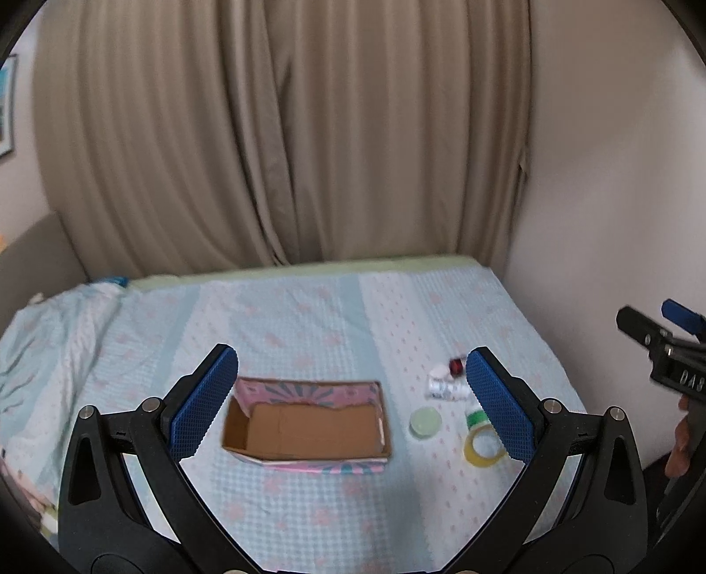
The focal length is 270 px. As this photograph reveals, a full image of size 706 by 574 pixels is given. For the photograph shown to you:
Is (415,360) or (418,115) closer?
(415,360)

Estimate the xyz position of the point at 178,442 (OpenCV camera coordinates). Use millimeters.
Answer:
(-53, 51, 58)

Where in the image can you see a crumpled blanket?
(41, 336)

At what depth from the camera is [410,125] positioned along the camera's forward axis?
2.502ft

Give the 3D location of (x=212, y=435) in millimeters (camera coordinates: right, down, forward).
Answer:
(-322, 370, 479)

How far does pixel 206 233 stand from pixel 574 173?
1.300m

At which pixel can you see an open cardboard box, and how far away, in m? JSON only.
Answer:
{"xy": [308, 424], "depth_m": 0.528}

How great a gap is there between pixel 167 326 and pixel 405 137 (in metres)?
0.995

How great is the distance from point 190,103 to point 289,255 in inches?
27.88

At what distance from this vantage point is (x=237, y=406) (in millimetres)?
490

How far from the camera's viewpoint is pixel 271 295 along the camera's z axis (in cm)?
86.5

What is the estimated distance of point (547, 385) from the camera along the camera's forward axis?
55.2 cm

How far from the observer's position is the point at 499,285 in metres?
0.915

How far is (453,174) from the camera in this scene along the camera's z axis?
2.921ft

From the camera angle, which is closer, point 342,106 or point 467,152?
point 342,106

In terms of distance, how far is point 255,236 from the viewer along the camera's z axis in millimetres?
935

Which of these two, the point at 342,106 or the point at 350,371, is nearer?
the point at 350,371

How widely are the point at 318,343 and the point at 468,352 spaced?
417 mm

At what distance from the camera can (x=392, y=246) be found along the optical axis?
3.315ft

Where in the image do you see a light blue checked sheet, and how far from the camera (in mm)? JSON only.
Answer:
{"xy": [308, 317], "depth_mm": 797}
